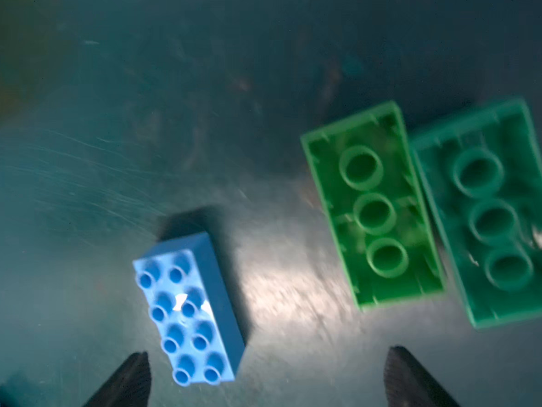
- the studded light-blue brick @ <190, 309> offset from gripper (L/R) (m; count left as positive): +0.03
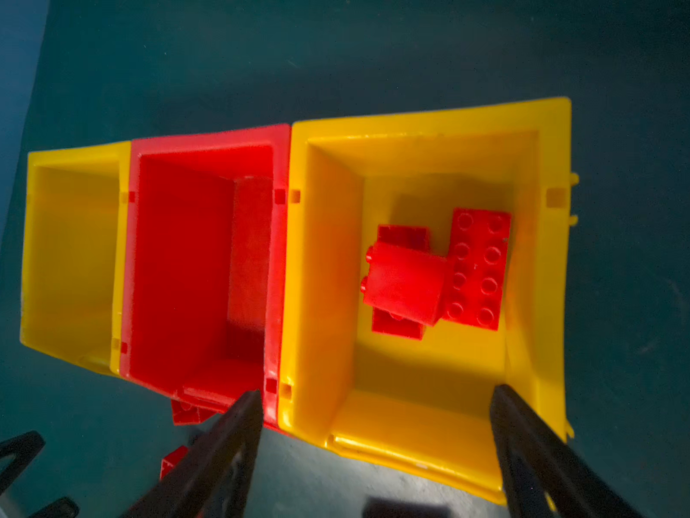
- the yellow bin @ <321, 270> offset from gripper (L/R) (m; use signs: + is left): +0.02
